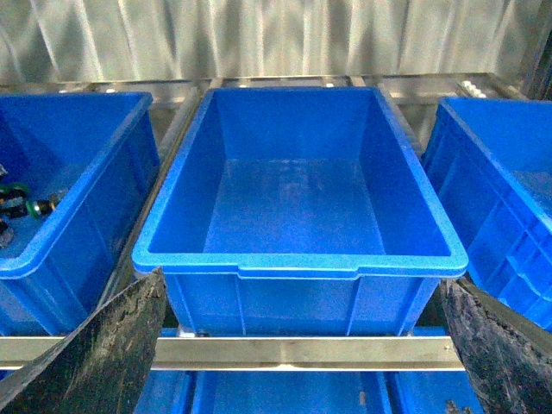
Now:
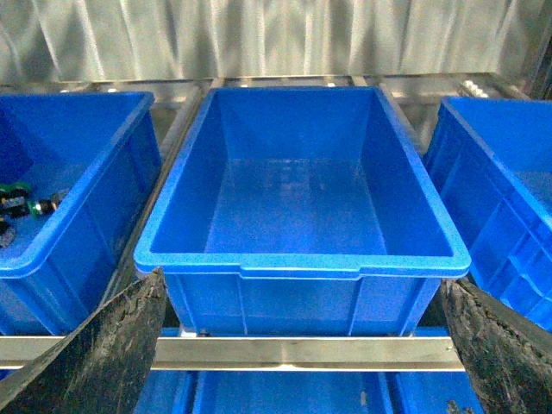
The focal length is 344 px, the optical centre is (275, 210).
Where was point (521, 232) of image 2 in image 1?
[518, 232]
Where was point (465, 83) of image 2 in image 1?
[463, 83]
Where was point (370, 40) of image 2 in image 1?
[368, 41]
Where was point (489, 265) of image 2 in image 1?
[487, 264]
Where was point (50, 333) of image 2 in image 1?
[49, 333]
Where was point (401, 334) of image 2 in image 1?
[399, 333]
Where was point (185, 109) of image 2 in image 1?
[183, 110]
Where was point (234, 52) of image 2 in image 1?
[232, 52]
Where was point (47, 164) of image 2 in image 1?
[46, 164]
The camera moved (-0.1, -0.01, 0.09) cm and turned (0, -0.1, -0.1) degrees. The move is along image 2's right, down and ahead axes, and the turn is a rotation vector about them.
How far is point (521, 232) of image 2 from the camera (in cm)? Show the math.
In image 1: (518, 232)
Lens distortion: small
Corrected for the turn = (518, 232) rotated by (0, 0.1, 0.1) degrees = (519, 232)
Shift in x = 519 - 521 = -2 px, too small to triangulate
Estimated depth ≈ 42.9 cm
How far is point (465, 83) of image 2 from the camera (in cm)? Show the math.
In image 1: (463, 83)
Lens distortion: small
Corrected for the turn = (463, 83) rotated by (0, 0.1, 0.1) degrees = (464, 83)
Shift in x = 464 - 465 = -1 px, too small to triangulate
Estimated depth ≈ 112.8 cm
